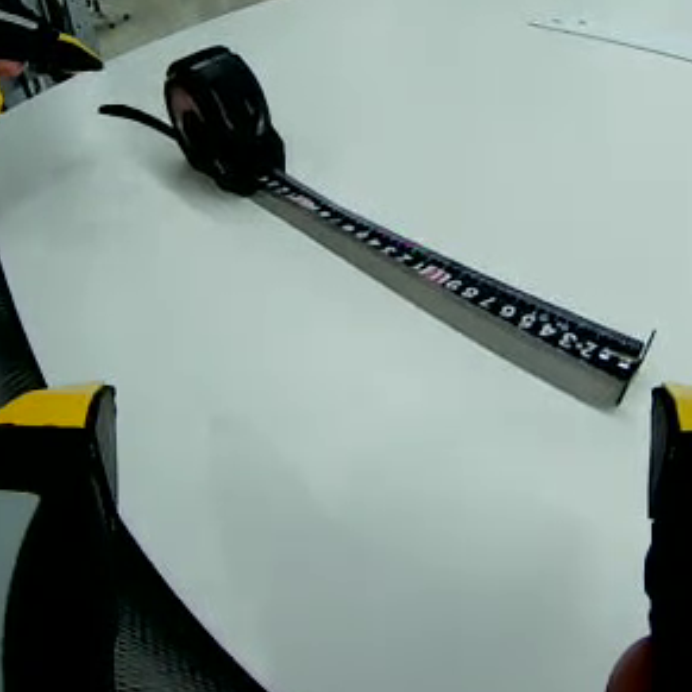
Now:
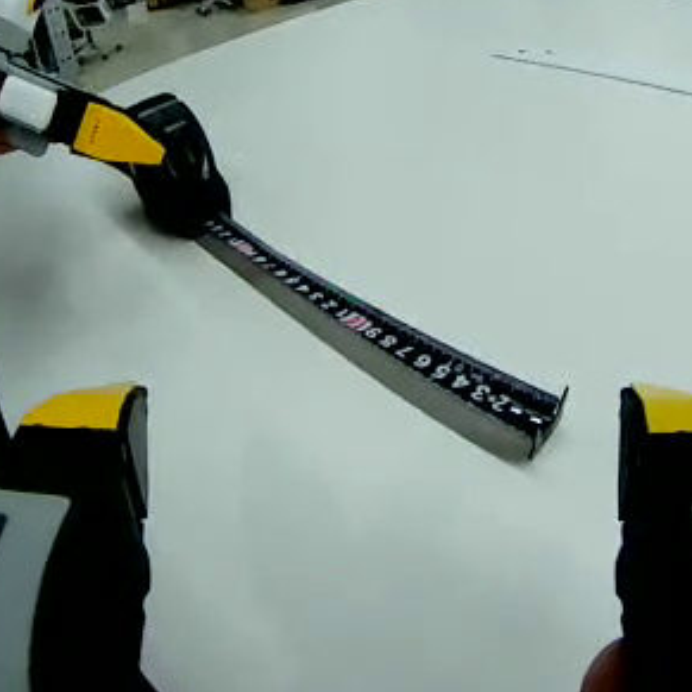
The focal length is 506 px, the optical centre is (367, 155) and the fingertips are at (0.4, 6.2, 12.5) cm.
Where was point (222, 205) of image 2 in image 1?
[276, 161]
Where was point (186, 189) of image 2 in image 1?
[241, 144]
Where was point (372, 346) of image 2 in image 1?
[453, 297]
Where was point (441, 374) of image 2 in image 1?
[526, 323]
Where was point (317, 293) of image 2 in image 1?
[389, 247]
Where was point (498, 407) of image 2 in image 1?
[586, 353]
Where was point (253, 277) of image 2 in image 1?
[316, 231]
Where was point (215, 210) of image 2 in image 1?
[269, 166]
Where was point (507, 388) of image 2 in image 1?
[593, 335]
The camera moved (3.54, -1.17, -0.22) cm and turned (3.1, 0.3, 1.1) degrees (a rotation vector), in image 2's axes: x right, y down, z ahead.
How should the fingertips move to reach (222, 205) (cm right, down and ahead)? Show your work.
Match in image 1: (276, 161)
Lens distortion: too large to triangulate
Depth by eye ≈ 32.6 cm
Right of the camera ≈ -9.7 cm
Down from the camera ≈ 3.3 cm
Offset = (right, down, depth) - fingertips = (-9.7, 3.3, 32.6) - (0.4, 6.2, 12.5) = (-10.1, -2.9, 20.1) cm
Is that point where the fingertips would close? no
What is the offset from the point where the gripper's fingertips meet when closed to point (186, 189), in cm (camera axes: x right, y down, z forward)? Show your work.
Match in image 1: (241, 144)
Lens distortion: too large to triangulate
Depth by eye ≈ 31.0 cm
Right of the camera ≈ -11.6 cm
Down from the camera ≈ 2.1 cm
Offset = (right, down, depth) - fingertips = (-11.6, 2.1, 31.0) - (0.4, 6.2, 12.5) = (-12.0, -4.1, 18.5) cm
Is that point where the fingertips would close? no
